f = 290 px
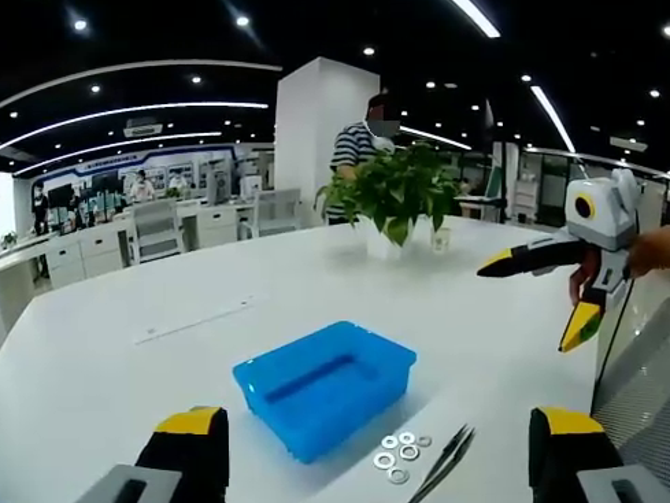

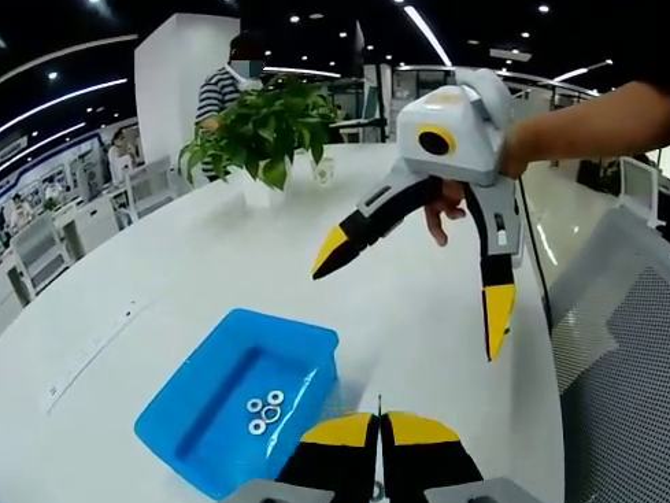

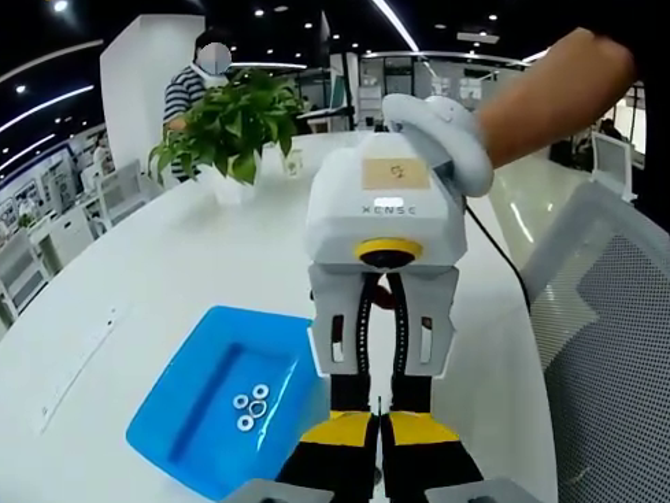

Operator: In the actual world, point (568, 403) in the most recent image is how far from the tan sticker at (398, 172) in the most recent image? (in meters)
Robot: Point (568, 403) in the most recent image and the tan sticker at (398, 172) in the most recent image are 0.29 m apart.
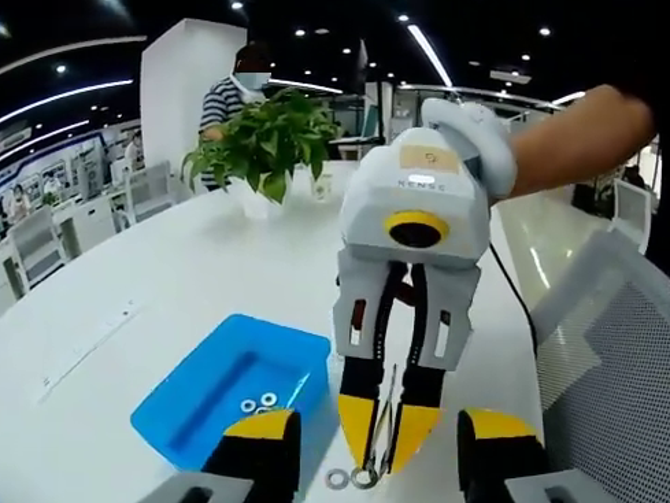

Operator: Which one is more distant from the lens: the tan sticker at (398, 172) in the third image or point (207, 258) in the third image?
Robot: When the tan sticker at (398, 172) in the third image and point (207, 258) in the third image are compared by camera distance, the farther is point (207, 258) in the third image.
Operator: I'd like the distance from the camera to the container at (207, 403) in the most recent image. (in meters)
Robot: The depth at the container at (207, 403) in the most recent image is 0.24 m.
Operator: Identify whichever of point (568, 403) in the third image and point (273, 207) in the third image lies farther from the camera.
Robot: Of point (568, 403) in the third image and point (273, 207) in the third image, the more distant from the viewpoint is point (273, 207) in the third image.
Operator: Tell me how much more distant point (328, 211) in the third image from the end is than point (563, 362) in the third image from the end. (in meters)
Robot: Subtracting the depth of point (563, 362) in the third image from the end from that of point (328, 211) in the third image from the end gives 0.40 m.
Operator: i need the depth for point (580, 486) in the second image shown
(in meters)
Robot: The z-distance from the camera to point (580, 486) in the second image shown is 0.11 m.
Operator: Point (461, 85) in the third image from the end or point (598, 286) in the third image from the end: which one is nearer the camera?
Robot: Of point (461, 85) in the third image from the end and point (598, 286) in the third image from the end, the lower depth value goes to point (461, 85) in the third image from the end.
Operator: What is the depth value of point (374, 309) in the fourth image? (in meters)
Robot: The image puts point (374, 309) in the fourth image at a depth of 0.16 m.
